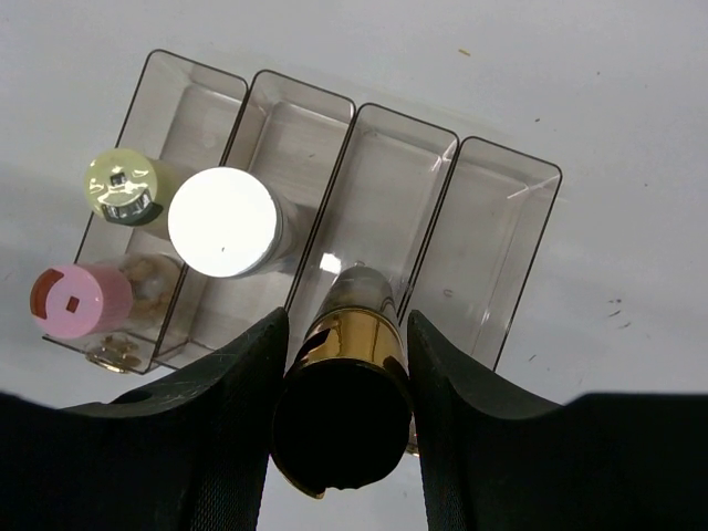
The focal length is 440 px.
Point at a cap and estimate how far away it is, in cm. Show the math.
Pixel: (77, 301)
Edges: (76, 265), (86, 335)
Size in pixels = √((86 - 76)² + (335 - 265)²) = 71 px
Physical size ≈ 4.3 cm
Depth = focal length · physical size / size in pixels = 440 · 4.3 / 71 = 26.6 cm
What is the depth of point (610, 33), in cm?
37.6
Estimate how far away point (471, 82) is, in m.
0.374
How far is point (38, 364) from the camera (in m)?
0.372
